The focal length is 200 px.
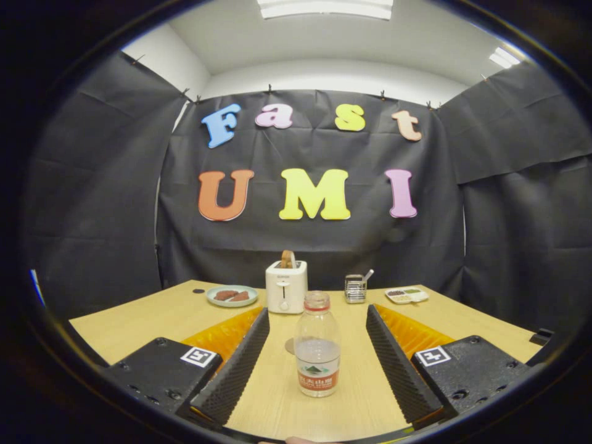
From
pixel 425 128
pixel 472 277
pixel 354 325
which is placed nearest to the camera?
pixel 354 325

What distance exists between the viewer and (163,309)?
0.489 m

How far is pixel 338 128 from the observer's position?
105.9cm

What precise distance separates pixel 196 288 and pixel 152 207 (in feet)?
1.954

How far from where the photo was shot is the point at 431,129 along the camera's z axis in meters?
1.023

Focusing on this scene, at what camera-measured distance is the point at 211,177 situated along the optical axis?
1024 millimetres

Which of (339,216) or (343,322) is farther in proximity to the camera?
(339,216)

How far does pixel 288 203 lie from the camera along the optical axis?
97.4 cm

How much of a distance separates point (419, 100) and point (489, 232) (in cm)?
128.2

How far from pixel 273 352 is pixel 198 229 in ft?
2.702

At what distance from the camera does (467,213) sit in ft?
2.919

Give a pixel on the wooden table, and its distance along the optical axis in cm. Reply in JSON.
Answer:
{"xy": [164, 317], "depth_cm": 43.8}

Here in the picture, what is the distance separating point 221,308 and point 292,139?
3.273ft

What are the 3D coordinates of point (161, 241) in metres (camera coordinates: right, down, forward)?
(-0.759, 0.113, 0.951)

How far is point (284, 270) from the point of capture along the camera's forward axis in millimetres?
594

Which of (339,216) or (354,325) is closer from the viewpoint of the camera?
(354,325)

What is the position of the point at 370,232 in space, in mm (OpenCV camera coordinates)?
(360, 55, 927)

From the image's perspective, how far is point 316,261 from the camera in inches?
35.98
